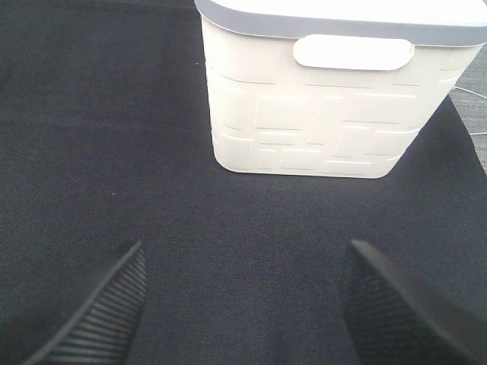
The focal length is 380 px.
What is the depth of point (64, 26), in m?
0.605
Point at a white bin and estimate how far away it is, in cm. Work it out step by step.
Pixel: (320, 99)
Edges: (208, 89), (450, 89)
Size in the image = 450 - 208 = 242 px
True size ≈ 20.8 cm
Distance = focal length × true size / size in the image = 380 × 20.8 / 242 = 32.7 cm
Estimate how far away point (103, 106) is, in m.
0.502
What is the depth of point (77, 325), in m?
0.077
